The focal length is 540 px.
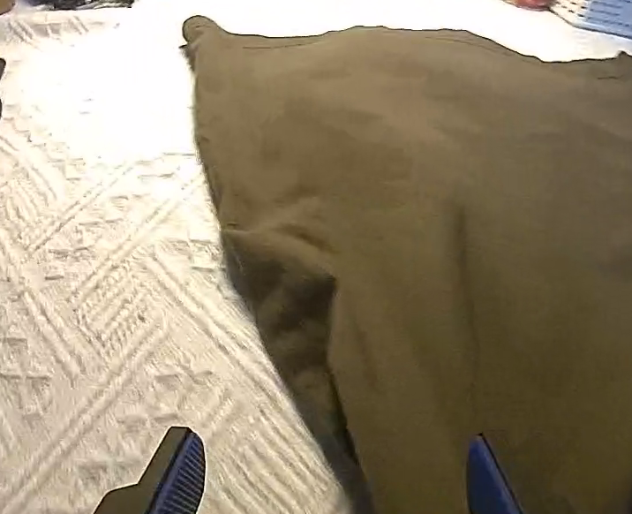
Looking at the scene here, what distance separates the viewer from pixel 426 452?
134 mm

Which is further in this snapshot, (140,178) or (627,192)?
(627,192)

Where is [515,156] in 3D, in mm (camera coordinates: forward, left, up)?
(238, -92, 48)

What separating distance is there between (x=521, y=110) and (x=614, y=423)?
181 millimetres

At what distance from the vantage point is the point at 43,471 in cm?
12.6

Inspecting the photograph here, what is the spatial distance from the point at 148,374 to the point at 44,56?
22.9 centimetres

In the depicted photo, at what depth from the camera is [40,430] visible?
134mm

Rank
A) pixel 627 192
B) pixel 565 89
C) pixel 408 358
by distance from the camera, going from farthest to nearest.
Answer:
pixel 565 89
pixel 627 192
pixel 408 358

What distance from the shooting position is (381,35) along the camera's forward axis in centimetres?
31.1

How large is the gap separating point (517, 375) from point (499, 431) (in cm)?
2.1

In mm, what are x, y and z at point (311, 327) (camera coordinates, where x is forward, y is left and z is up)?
(164, 2, -21)

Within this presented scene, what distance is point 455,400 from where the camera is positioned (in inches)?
5.72

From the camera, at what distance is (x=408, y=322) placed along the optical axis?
6.30 inches

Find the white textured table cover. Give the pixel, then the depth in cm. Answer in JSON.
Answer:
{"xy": [94, 292], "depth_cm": 17.0}

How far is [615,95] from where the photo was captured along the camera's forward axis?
326 millimetres

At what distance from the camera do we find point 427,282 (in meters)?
0.17

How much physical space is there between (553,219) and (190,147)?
15.7 centimetres

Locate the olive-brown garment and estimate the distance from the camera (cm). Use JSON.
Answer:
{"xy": [517, 214], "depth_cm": 20.6}

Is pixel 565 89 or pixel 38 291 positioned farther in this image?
pixel 565 89
